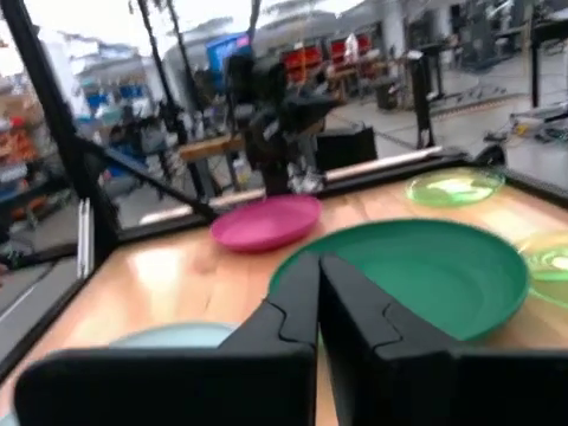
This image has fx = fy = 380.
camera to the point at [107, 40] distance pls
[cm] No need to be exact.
Roughly 380 cm

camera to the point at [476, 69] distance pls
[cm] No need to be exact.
Roughly 519 cm

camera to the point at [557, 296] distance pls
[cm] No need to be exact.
Roughly 36 cm

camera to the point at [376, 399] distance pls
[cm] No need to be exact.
Roughly 6 cm

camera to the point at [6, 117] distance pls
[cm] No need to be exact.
Roughly 357 cm

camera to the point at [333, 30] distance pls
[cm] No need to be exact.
Roughly 487 cm

